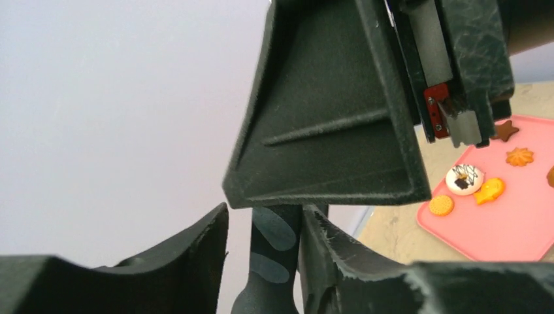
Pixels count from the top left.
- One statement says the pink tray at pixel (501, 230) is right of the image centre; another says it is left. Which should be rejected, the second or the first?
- The second
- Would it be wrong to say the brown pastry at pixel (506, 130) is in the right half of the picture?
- No
